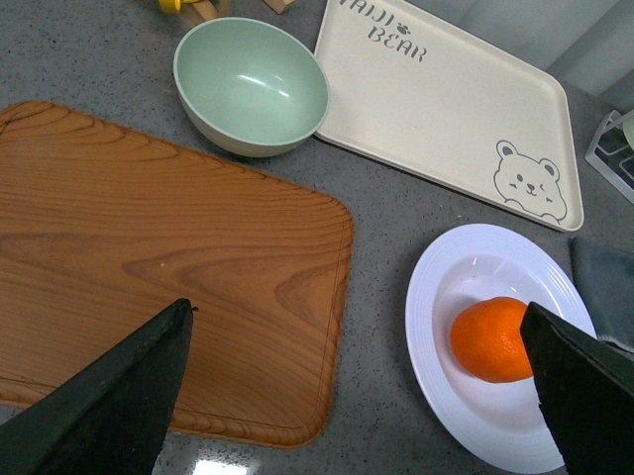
The orange at (487, 345), left or right of the fingertips, and how much? right 128 millimetres
how far do I still have to push forward to be even with the orange at (487, 345) 154 millimetres
